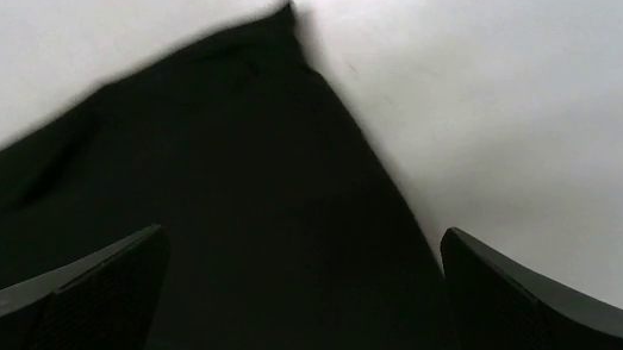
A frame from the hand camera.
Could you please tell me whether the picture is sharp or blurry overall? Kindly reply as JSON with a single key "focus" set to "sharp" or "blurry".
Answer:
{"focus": "blurry"}
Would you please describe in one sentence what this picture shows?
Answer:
The picture shows a black, fabric-like item lying on a pale surface, with two dark gripper fingers reaching in from the lower corners.
Is the point seen at [180, 191] sitting left or right of the fingertips?
Answer:
left
Along the approach axis only, how far from the fingertips to the point seen at [180, 191] (cm)?
Answer:
9.2 cm
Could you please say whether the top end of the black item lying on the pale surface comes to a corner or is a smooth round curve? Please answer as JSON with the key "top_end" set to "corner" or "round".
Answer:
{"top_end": "corner"}
